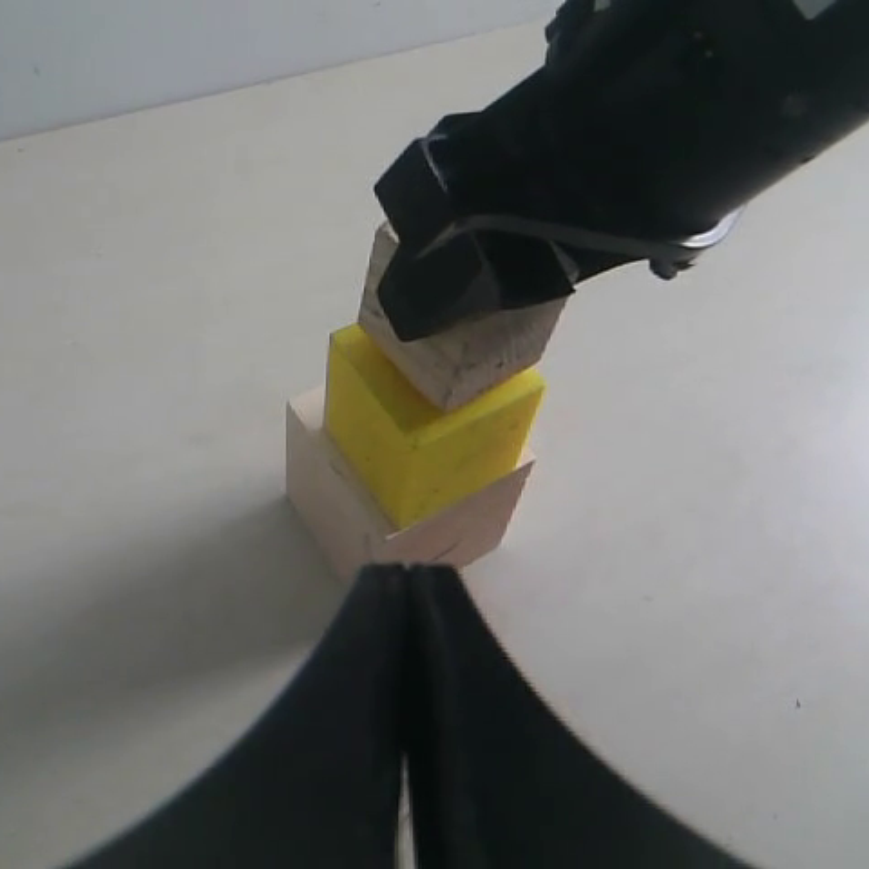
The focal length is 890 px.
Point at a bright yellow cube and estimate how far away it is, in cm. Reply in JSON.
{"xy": [422, 457], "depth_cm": 31.8}
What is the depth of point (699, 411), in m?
0.513
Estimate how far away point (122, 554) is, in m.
0.422
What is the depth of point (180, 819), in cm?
6.3
